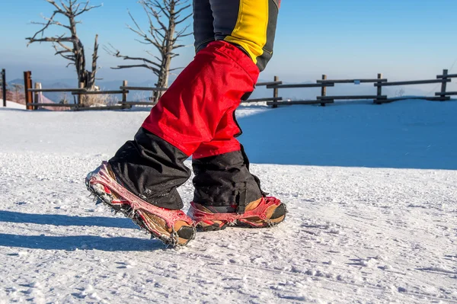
The span of the red hiking shoe at (140, 209) along its longest direction is 0.28 m.
Seen from the camera, the red hiking shoe at (140, 209) lies at a depth of 1.56 m.
